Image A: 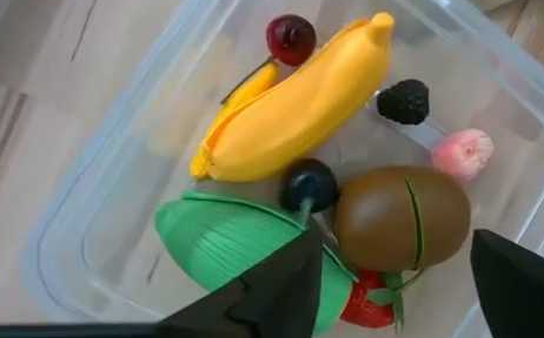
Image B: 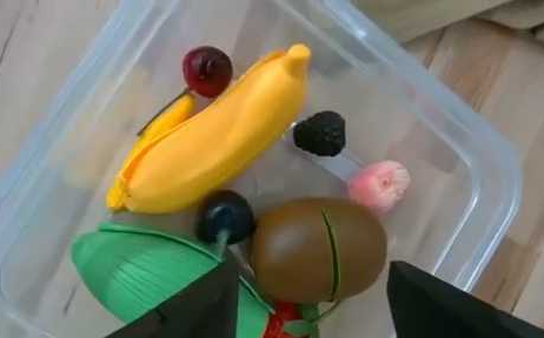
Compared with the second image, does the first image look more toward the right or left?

left

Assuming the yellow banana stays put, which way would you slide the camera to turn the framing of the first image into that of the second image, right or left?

right

